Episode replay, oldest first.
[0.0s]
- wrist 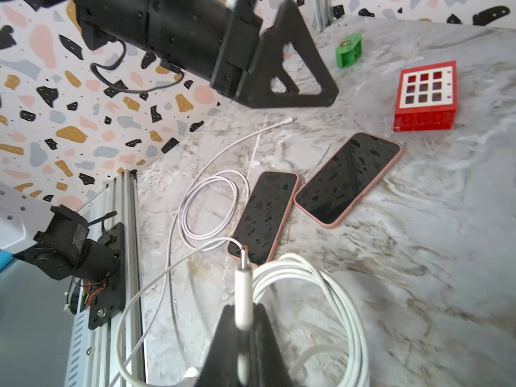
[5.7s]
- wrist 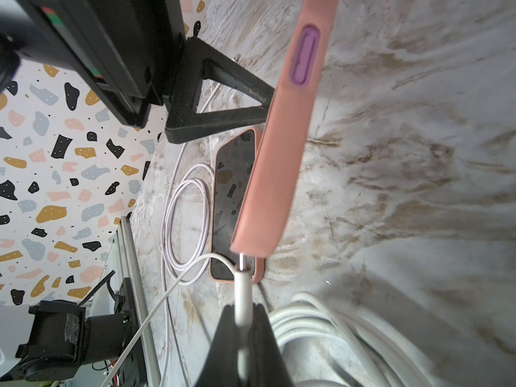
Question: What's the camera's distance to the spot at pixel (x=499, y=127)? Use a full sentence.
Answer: The spot at pixel (x=499, y=127) sits 4.4 inches from the camera.

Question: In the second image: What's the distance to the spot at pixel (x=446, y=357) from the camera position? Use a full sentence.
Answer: The distance from the camera to the spot at pixel (x=446, y=357) is 4.2 inches.

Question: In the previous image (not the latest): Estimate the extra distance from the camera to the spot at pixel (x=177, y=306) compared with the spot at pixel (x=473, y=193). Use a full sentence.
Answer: The spot at pixel (x=177, y=306) is more remote from the camera than the spot at pixel (x=473, y=193) by 2.6 inches.

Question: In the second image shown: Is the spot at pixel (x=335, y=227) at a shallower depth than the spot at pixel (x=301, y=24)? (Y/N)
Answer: N.

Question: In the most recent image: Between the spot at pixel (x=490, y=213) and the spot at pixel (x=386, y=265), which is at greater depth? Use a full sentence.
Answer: Comparing the spot at pixel (x=386, y=265) and the spot at pixel (x=490, y=213), the more distant object is the spot at pixel (x=386, y=265).

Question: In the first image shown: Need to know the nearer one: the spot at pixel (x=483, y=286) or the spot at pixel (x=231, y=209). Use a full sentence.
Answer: Of the spot at pixel (x=483, y=286) and the spot at pixel (x=231, y=209), the lower depth value goes to the spot at pixel (x=483, y=286).

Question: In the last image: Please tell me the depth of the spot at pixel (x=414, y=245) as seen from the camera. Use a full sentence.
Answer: The spot at pixel (x=414, y=245) is at a depth of 4.9 inches.

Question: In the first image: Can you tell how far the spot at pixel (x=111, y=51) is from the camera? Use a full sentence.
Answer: From where the picture was taken, the spot at pixel (x=111, y=51) is about 18.9 inches away.

